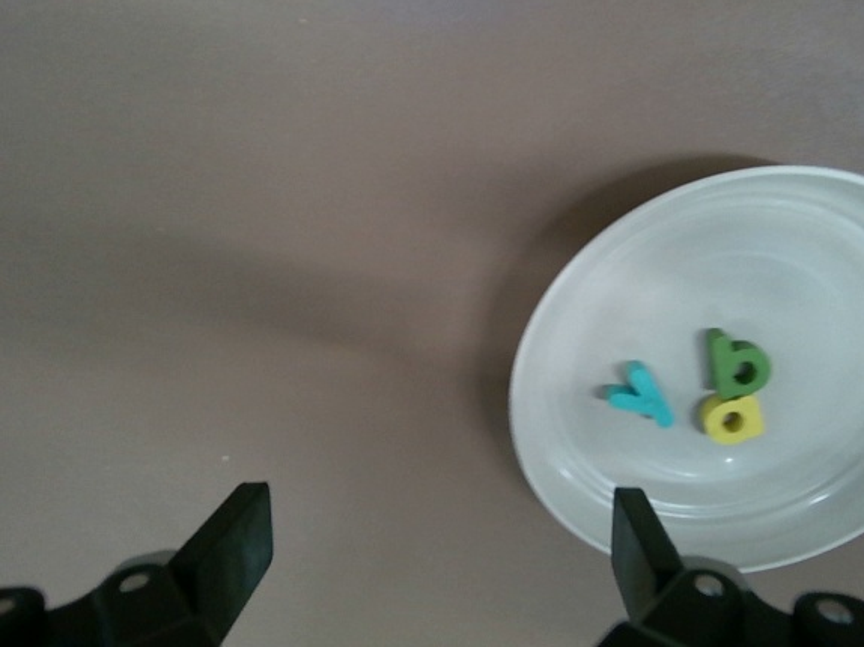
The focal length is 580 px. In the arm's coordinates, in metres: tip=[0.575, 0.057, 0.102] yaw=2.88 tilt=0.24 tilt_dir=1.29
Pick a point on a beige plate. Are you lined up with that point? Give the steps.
Beige plate: at (843, 303)
Where the gripper would land: (459, 340)
Error right in the picture ≈ 0.166 m
Error up in the picture ≈ 0.019 m
Picture right, in the arm's axes = (cos(yaw), sin(yaw)) = (cos(2.88), sin(2.88)) = (-0.966, 0.259)
Picture up, in the arm's axes = (-sin(yaw), cos(yaw)) = (-0.259, -0.966)
Move = error right * picture right + error up * picture up = 0.166 * (-0.966, 0.259) + 0.019 * (-0.259, -0.966) = (-0.165, 0.025) m
New position = tip + move = (0.575, 0.057) + (-0.165, 0.025) = (0.410, 0.082) m
Distance to move = sqrt((-0.165)^2 + 0.025^2) = 0.167 m
Lined up (within 0.02 m)? 0.167 >= 0.02, so no
